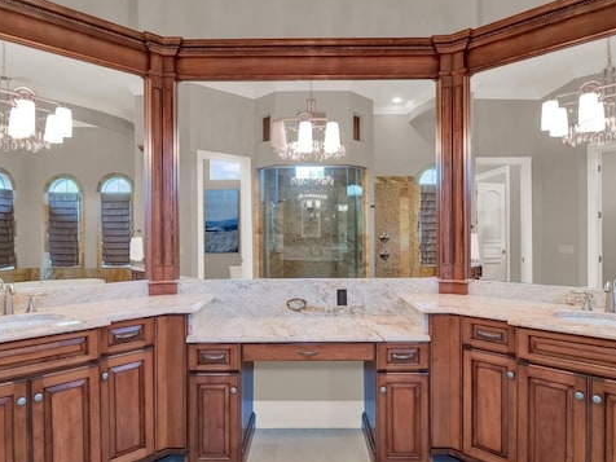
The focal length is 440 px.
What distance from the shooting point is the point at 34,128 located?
2.71 m

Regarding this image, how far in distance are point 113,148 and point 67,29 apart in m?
0.76

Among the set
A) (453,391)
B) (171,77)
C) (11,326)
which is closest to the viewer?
(11,326)

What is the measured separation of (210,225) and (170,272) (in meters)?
0.43

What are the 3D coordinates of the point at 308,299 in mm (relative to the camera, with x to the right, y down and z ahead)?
(4, 486, 3134)

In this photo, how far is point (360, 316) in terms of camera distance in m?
3.11

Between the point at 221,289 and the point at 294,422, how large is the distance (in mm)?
1088

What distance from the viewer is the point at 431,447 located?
260 cm

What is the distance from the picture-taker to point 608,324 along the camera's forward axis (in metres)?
2.32

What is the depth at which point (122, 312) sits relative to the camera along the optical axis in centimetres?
240

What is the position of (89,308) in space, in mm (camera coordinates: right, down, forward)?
(-1275, 454, 2578)

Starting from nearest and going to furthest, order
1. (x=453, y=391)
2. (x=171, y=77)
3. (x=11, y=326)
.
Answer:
(x=11, y=326), (x=453, y=391), (x=171, y=77)

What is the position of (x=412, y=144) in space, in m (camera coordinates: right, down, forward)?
(0.74, -0.62, 3.18)

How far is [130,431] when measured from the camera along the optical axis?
2.42 meters

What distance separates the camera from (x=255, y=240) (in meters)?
3.23

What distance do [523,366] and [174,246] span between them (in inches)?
89.4

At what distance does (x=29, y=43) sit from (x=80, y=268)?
4.56ft

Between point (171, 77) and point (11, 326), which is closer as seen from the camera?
point (11, 326)

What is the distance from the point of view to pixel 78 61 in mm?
2842

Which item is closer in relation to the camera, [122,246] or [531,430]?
[531,430]

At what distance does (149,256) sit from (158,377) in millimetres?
863

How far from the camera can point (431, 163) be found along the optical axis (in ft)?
10.3
